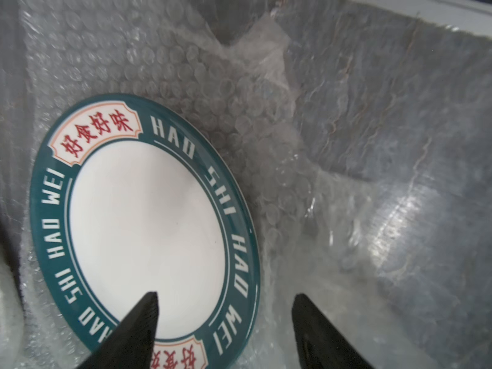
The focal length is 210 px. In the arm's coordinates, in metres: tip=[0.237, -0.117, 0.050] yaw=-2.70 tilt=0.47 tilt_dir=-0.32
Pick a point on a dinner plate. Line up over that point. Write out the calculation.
Dinner plate: at (141, 223)
Spot straight below the gripper: (250, 269)
Gap right in the picture ≈ -0.090 m
Gap up in the picture ≈ 0.011 m
Picture right, in the arm's axes = (cos(yaw), sin(yaw)) = (cos(-2.70), sin(-2.70)) = (-0.904, -0.427)
Picture up, in the arm's axes = (-sin(yaw), cos(yaw)) = (0.427, -0.904)
Move = gap right × picture right + gap up × picture up = -0.090 × (-0.904, -0.427) + 0.011 × (0.427, -0.904) = (0.086, 0.028) m
Target = tip + move = (0.237, -0.117) + (0.086, 0.028) = (0.323, -0.089) m
Length of the move = √(0.086² + 0.028²) = 0.090 m
Lined up before the move (within 0.02 m)? 0.090 ≥ 0.02, so no
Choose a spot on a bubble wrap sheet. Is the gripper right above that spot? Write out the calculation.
Bubble wrap sheet: at (144, 48)
Spot straight below the gripper: (250, 269)
Gap right in the picture ≈ -0.078 m
Gap up in the picture ≈ 0.128 m
Picture right, in the arm's axes = (cos(yaw), sin(yaw)) = (cos(-2.70), sin(-2.70)) = (-0.904, -0.427)
Picture up, in the arm's axes = (-sin(yaw), cos(yaw)) = (0.427, -0.904)
Move = gap right × picture right + gap up × picture up = -0.078 × (-0.904, -0.427) + 0.128 × (0.427, -0.904) = (0.125, -0.082) m
Target = tip + move = (0.237, -0.117) + (0.125, -0.082) = (0.362, -0.199) m
Length of the move = √(0.125² + (-0.082)²) = 0.149 m
Lined up (within 0.02 m)? 0.149 ≥ 0.02, so no
